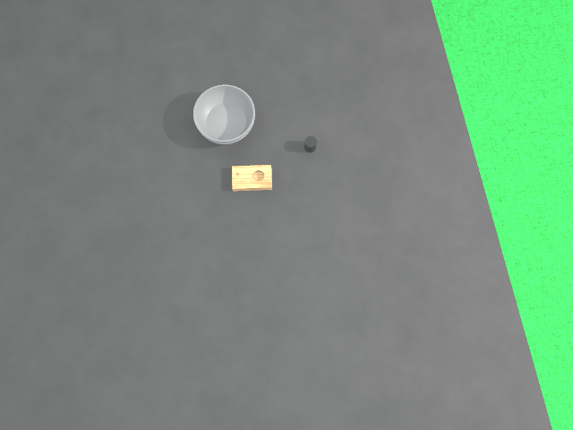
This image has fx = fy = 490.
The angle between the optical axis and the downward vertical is 14 deg.
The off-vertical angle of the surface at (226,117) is 90 deg.
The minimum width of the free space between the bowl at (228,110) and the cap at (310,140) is 3.8 in.
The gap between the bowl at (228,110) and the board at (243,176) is 1.5 in.
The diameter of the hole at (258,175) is 0.8 in.
